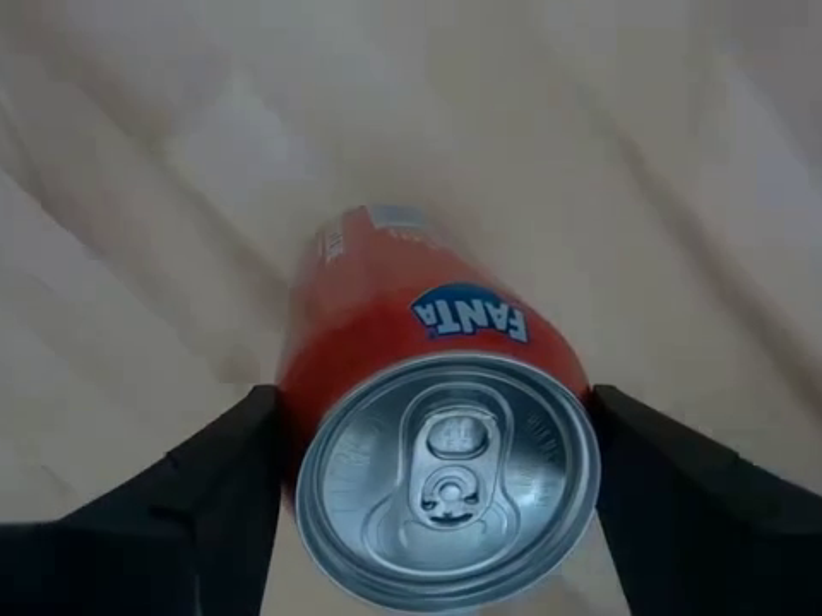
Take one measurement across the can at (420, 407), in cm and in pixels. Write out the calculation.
Physical size ≈ 5.0 cm
Opposite edges: (284, 418), (586, 394)
Apparent size = √((586 - 284)² + (418 - 394)²) = 303 px
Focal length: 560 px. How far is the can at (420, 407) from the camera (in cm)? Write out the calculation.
Depth = focal length × physical size / apparent size = 560 × 5.0 / 303 = 9.2 cm
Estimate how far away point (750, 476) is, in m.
0.067
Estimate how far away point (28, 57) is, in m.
0.206
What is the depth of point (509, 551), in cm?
9.4
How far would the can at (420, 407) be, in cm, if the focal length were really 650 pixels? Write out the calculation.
Depth = focal length × physical size / apparent size = 650 × 5.0 / 303 = 10.7 cm
